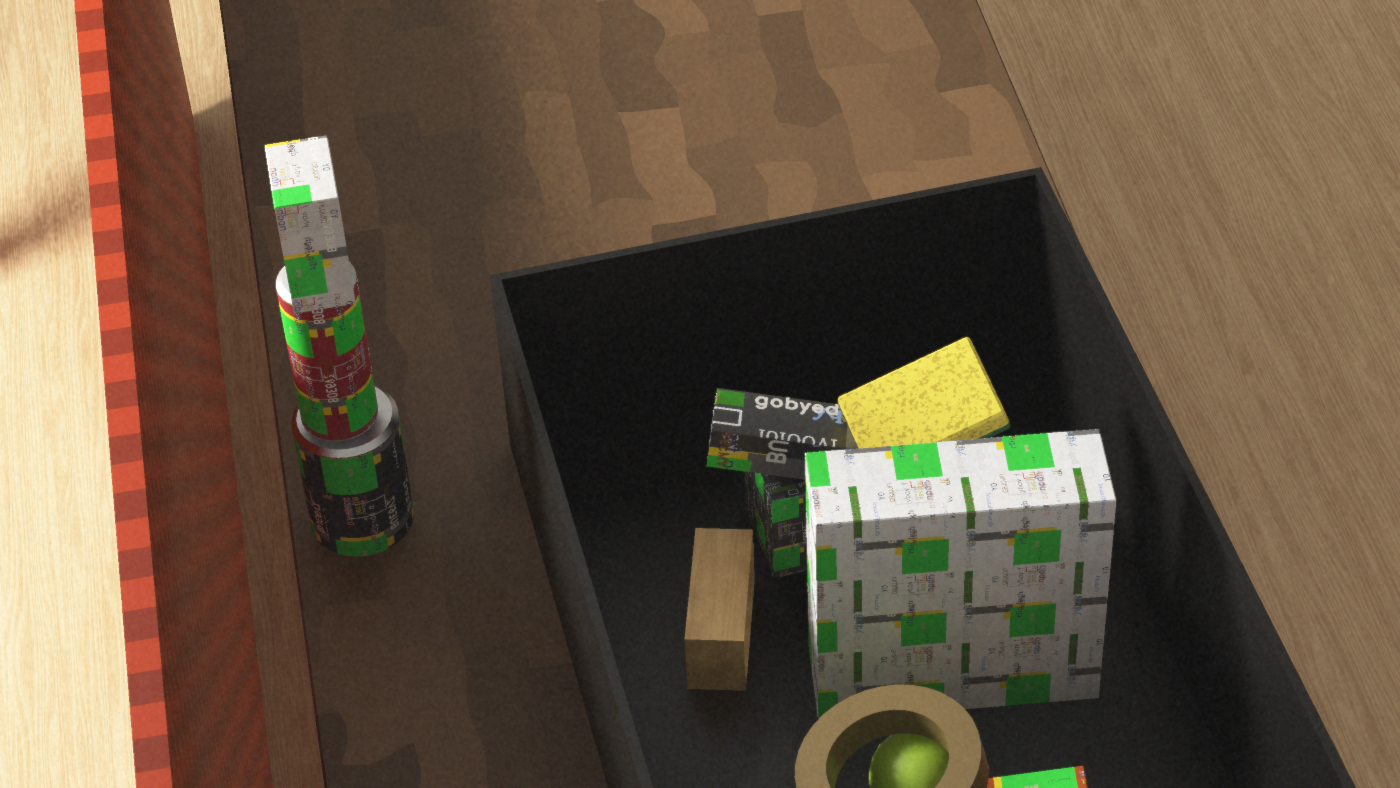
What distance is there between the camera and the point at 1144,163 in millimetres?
3318

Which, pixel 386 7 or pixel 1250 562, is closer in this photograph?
pixel 386 7

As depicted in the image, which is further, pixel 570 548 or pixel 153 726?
pixel 570 548

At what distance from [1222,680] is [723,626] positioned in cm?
32.8

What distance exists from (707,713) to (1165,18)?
170.3cm

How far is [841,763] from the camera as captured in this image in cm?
184.6

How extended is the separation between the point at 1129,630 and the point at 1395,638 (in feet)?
2.826

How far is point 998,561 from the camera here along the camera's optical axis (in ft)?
6.248

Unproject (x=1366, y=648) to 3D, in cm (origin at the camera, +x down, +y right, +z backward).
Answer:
(23.9, 62.5, -282.3)

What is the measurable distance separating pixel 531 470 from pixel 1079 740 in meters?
0.414

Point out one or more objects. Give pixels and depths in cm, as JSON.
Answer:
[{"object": "sponge", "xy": [927, 402], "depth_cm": 199.0}]

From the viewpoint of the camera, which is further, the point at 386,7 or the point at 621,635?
the point at 386,7

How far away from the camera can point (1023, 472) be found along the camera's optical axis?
6.205ft

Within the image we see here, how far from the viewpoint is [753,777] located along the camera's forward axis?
197.5 centimetres

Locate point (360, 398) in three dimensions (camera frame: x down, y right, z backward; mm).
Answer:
(3, -229, -2034)

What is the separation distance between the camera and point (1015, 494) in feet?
6.162

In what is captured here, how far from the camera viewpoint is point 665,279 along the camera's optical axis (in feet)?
6.938

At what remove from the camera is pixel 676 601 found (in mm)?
2085
